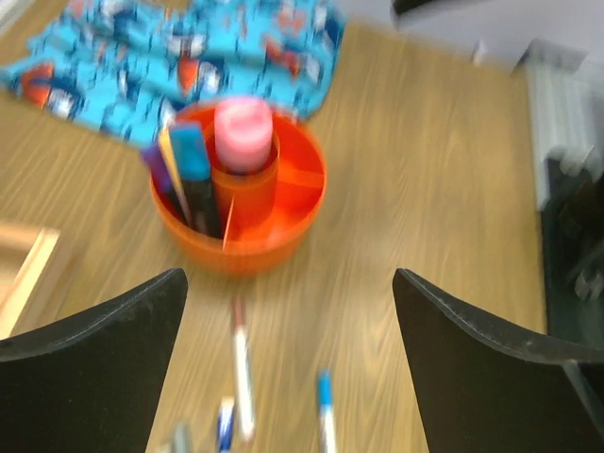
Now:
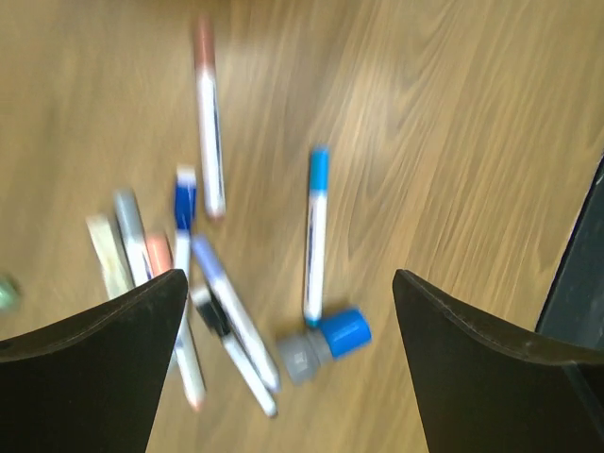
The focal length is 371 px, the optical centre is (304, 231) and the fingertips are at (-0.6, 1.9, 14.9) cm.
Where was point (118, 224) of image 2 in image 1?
[175, 452]
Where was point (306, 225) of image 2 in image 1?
[320, 437]
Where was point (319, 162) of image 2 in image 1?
[323, 382]
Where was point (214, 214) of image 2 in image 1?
[247, 438]
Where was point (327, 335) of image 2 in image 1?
out of view
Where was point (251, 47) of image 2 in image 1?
[269, 308]
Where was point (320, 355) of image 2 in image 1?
out of view
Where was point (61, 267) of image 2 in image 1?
out of view
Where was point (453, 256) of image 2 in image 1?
out of view
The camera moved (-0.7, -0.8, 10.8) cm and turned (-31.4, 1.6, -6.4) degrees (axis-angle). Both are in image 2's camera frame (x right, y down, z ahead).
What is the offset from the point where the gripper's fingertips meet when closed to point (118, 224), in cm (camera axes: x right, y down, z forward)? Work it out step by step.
In image 1: (175, 452)
Lens distortion: small
With the camera's turn undone = (175, 452) rotated by (31.4, -1.6, 6.4) degrees = (171, 215)
Disparity in x = 171 - 118 = 53 px
Pixels from centre = 171 - 304 = -133 px
Depth = (focal length * move right - pixels from centre * move ahead) / disparity = (371 * (-0.7) - (-133) * 10.8) / 53 = (-259.7 - (-1436.4)) / 53 = 1176.7 / 53 = 22.2 cm
Right of the camera = (x - centre x) * depth / focal length = (118 - 304) * 22.2 / 371 = -11.1 cm
Down from the camera = (y - centre y) * depth / focal length = (224 - 231) * 22.2 / 371 = -0.4 cm
Offset = (right, down, depth) - fingertips = (-11.1, -0.4, 22.2) - (-0.6, 1.9, 14.9) = (-10.5, -2.3, 7.3) cm
Between the fingers? no
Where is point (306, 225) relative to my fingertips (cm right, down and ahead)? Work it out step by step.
In image 1: (320, 437)
Lens distortion: small
With the camera's turn undone = (320, 437) rotated by (31.4, -1.6, 6.4) degrees = (299, 216)
Disparity in y = 216 - 225 = -9 px, too small to triangulate
Depth by eye ≈ 26.2 cm
Right of the camera = (x - centre x) * depth / focal length = (306 - 304) * 26.2 / 371 = 0.1 cm
Down from the camera = (y - centre y) * depth / focal length = (225 - 231) * 26.2 / 371 = -0.4 cm
Offset = (right, down, depth) - fingertips = (0.1, -0.4, 26.2) - (-0.6, 1.9, 14.9) = (0.7, -2.3, 11.3) cm
Between the fingers? no
